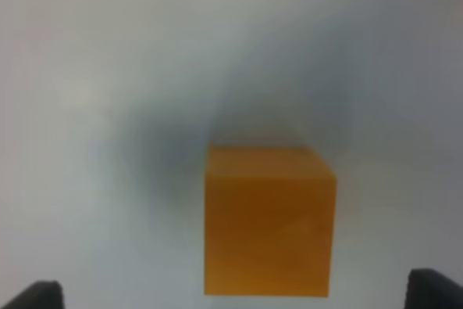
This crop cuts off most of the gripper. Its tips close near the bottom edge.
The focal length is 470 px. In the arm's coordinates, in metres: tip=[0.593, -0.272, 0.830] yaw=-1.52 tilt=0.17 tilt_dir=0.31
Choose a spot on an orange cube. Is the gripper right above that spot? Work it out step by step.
Orange cube: pixel (269, 200)
Spot straight below the gripper: (223, 246)
Offset right in the picture ≈ 0.014 m
Offset up in the picture ≈ 0.015 m
Picture right, in the arm's axes = (cos(yaw), sin(yaw)) = (cos(-1.52), sin(-1.52)) = (0.051, -0.999)
Picture up, in the arm's axes = (-sin(yaw), cos(yaw)) = (0.999, 0.051)
Move = offset right * picture right + offset up * picture up = 0.014 * (0.051, -0.999) + 0.015 * (0.999, 0.051) = (0.016, -0.013) m
Target = tip + move = (0.593, -0.272) + (0.016, -0.013) = (0.609, -0.285) m
Length of the move = sqrt(0.016^2 + (-0.013)^2) = 0.021 m
Lined up (within 0.02 m)? 0.021 >= 0.02, so no
